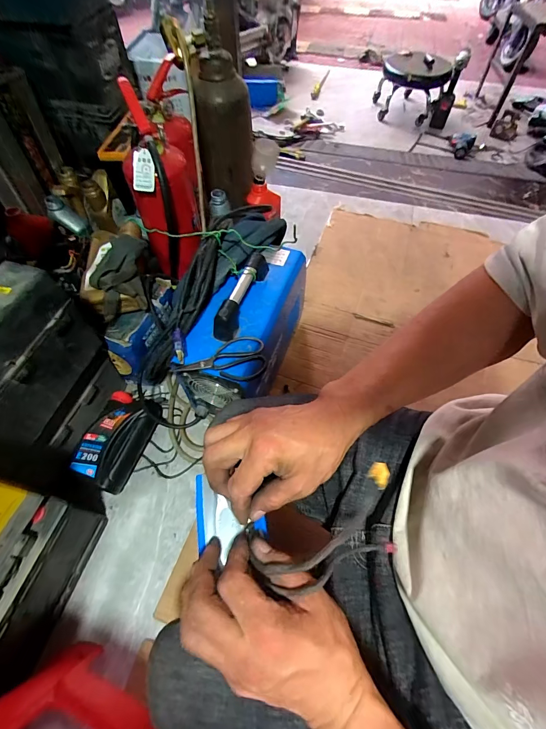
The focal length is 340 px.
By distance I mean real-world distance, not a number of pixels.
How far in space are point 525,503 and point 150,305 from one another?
2.280 feet

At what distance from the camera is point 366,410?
32.6 centimetres

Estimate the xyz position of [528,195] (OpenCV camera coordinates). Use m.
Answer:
(0.966, -0.639, 1.273)

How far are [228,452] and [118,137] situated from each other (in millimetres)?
812

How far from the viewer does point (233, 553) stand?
293 mm

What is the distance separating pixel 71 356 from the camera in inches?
23.36

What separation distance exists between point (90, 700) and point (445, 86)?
2426 mm

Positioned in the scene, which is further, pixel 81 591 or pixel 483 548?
pixel 81 591

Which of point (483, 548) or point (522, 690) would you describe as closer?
point (522, 690)

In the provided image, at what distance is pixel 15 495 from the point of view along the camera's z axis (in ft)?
1.549

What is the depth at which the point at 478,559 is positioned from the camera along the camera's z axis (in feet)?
0.856

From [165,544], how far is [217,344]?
0.412 metres

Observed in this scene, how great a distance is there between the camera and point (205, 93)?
768mm

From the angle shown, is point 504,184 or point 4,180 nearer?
point 4,180

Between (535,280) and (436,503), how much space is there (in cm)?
21.6

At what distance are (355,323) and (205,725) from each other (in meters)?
0.826

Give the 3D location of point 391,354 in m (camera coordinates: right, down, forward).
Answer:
(0.119, -0.010, 0.339)

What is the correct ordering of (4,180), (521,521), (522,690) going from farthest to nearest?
(4,180) → (521,521) → (522,690)

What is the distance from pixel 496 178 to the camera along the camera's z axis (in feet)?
4.428

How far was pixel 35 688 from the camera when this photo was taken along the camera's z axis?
1.495 ft

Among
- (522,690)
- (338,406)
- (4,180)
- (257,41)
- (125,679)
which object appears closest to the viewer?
(522,690)

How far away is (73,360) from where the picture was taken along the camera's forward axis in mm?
601

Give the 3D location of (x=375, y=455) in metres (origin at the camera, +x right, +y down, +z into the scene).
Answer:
(0.129, 0.114, 0.424)
